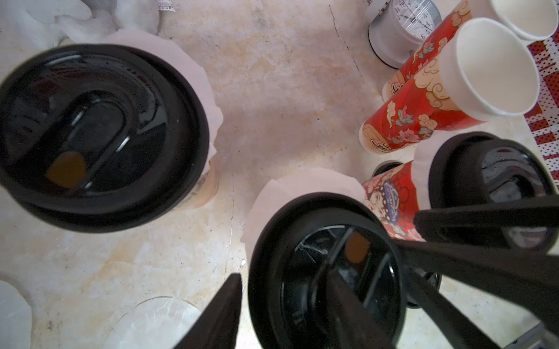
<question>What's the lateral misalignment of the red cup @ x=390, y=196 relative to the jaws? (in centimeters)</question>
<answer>10.0 cm to the right</answer>
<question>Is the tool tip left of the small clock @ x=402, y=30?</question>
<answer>yes</answer>
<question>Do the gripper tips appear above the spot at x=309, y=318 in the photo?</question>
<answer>yes</answer>
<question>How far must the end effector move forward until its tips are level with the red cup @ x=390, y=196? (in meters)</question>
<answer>~0.090 m</answer>
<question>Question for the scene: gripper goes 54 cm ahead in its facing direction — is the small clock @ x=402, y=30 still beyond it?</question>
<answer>no</answer>
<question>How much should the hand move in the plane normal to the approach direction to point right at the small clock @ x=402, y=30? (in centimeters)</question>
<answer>19.9 cm to the right, 13.8 cm up</answer>
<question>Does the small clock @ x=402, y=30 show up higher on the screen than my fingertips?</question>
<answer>yes</answer>
